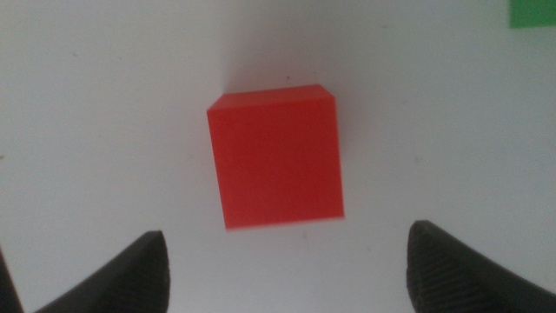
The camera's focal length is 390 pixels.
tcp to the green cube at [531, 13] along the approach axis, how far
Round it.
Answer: The green cube at [531, 13] is 4in ahead.
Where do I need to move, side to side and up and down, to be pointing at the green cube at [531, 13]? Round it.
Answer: Shift 4in right and 3in up.
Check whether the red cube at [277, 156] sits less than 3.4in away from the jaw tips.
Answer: yes
